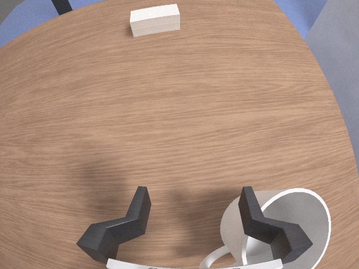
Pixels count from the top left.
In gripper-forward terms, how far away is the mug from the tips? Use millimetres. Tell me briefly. 39 mm forward.
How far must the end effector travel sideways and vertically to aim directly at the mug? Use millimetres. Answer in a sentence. Adjust 114 mm to the right and 87 mm down.
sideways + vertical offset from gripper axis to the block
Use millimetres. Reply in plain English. 71 mm to the left and 140 mm up, then it's aligned.
